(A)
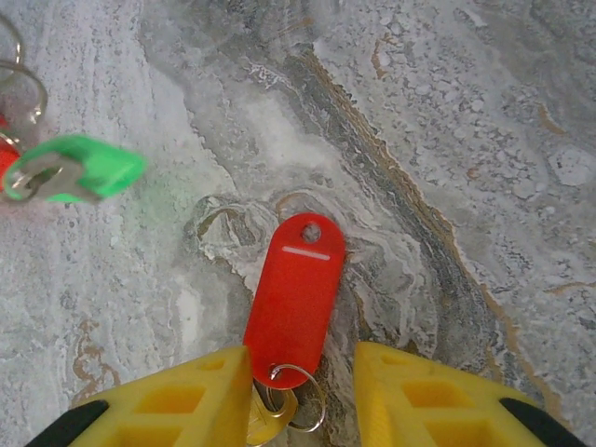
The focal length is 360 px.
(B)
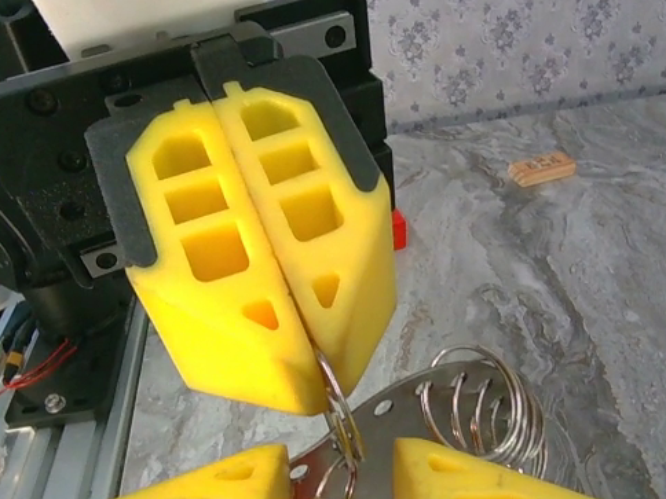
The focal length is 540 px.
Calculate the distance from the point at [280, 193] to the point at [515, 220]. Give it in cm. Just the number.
44.0
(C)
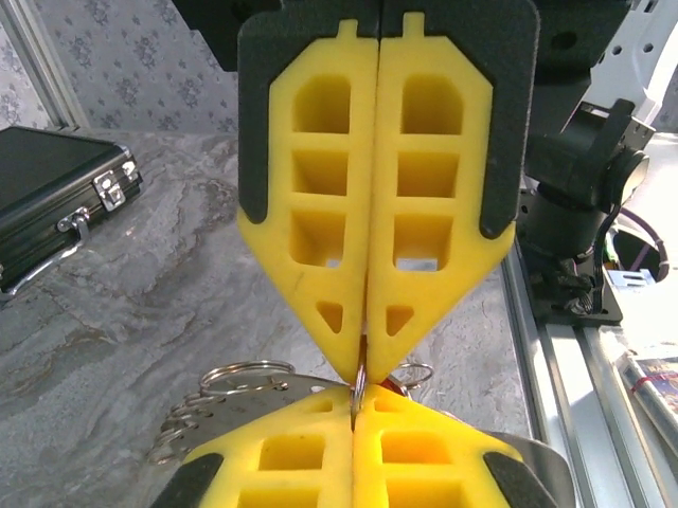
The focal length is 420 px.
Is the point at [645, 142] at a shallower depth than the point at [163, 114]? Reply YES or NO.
YES
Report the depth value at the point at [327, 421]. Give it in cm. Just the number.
7.4
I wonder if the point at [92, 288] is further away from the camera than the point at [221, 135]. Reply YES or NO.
NO
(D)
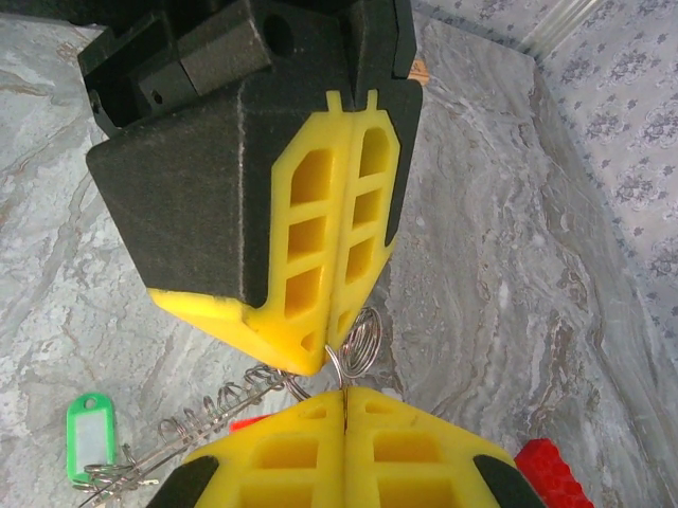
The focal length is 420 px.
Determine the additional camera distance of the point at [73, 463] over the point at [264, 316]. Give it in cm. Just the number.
14.5
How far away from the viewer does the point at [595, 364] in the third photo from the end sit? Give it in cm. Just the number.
35.9
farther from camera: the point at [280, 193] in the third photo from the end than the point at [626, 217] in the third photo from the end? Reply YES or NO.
NO
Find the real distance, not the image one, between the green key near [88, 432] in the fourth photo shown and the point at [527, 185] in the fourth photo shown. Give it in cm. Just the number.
52.1
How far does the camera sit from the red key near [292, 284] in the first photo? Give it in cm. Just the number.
9.9
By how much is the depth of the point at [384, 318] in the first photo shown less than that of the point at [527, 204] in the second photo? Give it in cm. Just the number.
42.4
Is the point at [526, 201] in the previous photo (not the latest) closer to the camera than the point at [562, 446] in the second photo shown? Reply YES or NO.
NO
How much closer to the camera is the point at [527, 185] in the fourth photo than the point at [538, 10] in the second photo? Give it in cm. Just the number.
13.0
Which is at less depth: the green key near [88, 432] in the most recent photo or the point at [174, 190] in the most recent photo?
point at [174, 190] in the most recent photo
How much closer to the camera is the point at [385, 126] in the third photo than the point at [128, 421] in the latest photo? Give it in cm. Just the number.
16.7
